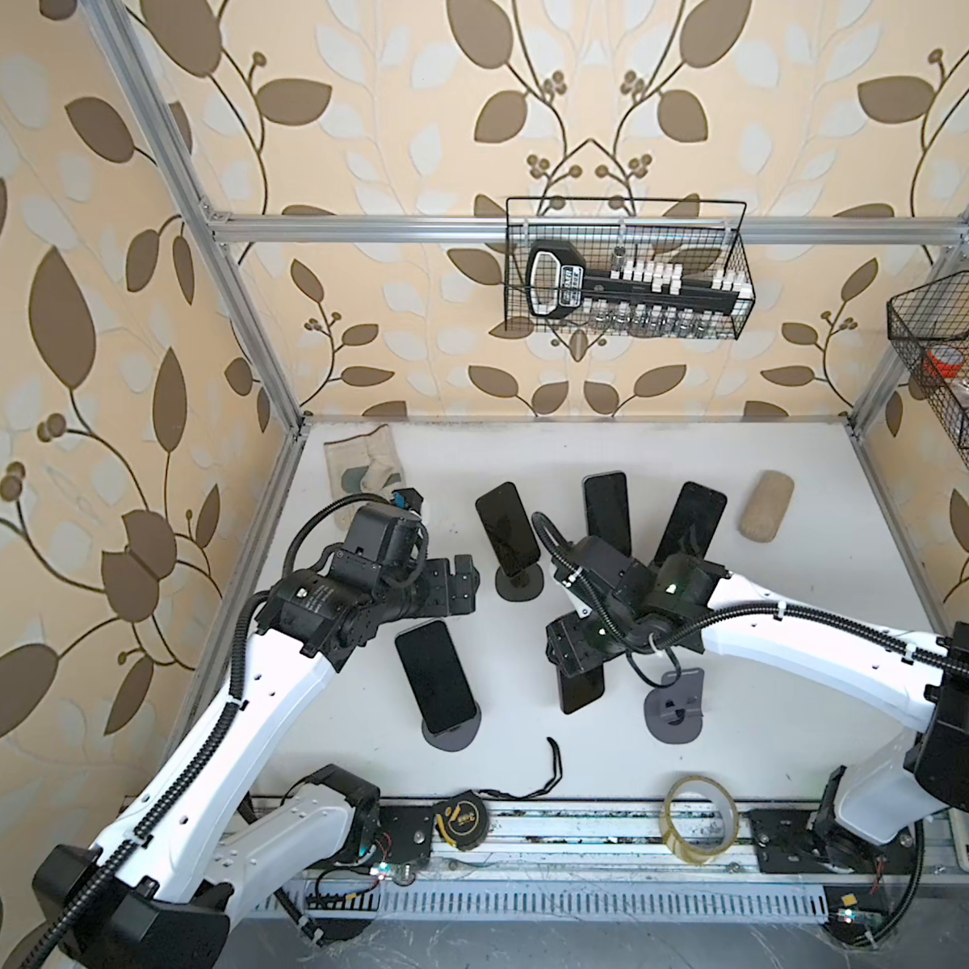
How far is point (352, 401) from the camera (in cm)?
123.4
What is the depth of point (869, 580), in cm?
99.5
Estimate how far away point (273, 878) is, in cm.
53.0
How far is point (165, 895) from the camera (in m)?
0.38
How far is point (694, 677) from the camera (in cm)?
78.4
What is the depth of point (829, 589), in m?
0.98
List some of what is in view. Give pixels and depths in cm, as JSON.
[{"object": "clear tape roll", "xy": [693, 857], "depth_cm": 74.1}, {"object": "black tool in basket", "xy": [557, 283], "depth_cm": 85.6}, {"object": "black yellow tape measure", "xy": [464, 821], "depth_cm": 74.4}]
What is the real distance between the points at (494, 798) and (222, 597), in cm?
58.7
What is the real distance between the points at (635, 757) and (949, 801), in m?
0.42
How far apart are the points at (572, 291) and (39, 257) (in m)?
0.63
